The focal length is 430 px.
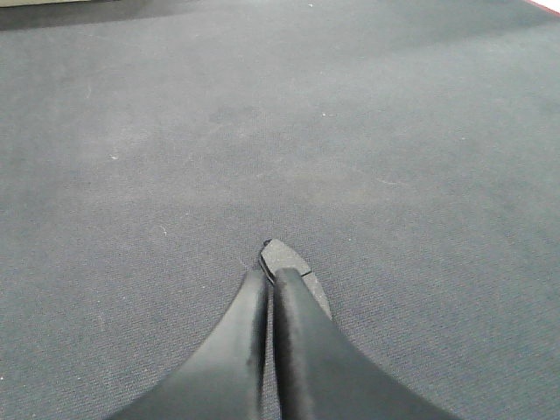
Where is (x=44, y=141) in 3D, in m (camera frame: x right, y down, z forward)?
(-0.278, -0.062, 0.537)

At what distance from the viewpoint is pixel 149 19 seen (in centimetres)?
83.4

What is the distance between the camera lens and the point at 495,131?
0.565 metres

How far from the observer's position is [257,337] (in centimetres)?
8.7

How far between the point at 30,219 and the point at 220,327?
1.375 ft

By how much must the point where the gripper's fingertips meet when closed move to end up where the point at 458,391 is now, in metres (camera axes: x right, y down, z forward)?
(0.138, 0.116, 0.200)

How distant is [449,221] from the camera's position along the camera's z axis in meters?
0.445

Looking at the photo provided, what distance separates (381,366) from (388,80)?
0.463 m

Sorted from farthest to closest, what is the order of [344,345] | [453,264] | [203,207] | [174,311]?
[203,207] > [453,264] > [174,311] > [344,345]

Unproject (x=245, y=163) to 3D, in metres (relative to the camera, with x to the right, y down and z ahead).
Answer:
(-0.029, -0.034, 0.512)

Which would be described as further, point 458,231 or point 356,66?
point 356,66

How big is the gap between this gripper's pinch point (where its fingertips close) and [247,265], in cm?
28.3

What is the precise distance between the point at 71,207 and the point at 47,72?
328 millimetres

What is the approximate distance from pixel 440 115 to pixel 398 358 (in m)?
0.369

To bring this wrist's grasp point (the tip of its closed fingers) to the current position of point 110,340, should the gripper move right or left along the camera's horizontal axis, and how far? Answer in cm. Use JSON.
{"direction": "left", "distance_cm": 12.6}

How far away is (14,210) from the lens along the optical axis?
1.469ft

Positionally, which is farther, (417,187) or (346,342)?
(417,187)

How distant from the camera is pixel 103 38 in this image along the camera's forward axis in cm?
76.9

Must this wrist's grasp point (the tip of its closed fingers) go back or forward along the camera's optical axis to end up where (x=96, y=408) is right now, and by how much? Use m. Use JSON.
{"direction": "forward", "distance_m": 0.186}

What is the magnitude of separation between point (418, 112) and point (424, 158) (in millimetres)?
106

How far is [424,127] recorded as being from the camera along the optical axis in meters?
0.571

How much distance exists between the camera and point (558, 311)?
0.370m

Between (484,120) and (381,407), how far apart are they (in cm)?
60.5

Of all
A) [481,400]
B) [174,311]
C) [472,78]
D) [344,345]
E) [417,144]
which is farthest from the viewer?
[472,78]

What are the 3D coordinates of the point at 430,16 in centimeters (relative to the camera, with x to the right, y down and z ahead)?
(32.1, -35.1, 86.8)

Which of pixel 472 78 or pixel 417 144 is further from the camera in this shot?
pixel 472 78

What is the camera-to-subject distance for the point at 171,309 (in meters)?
0.365
